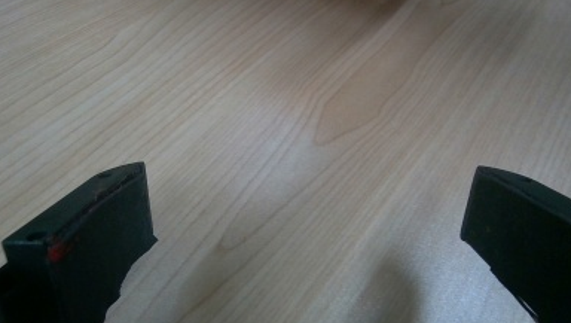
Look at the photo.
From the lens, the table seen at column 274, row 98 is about 15.4 cm away.
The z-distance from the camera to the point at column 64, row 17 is 18.7 cm.
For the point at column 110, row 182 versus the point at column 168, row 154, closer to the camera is the point at column 110, row 182.
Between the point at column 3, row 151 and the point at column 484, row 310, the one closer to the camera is the point at column 484, row 310.
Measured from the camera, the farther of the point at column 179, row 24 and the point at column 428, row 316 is the point at column 179, row 24.
